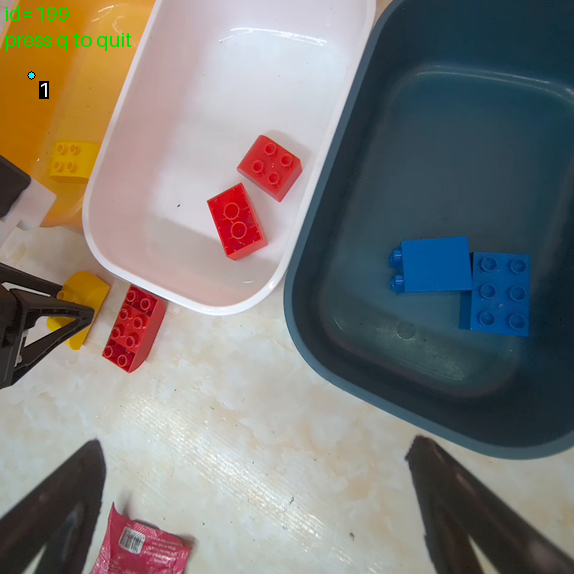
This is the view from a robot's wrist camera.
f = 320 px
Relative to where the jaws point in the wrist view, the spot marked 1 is 11 centimeters up.
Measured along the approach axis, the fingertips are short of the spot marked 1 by 31 centimeters.
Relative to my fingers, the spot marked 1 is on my left.
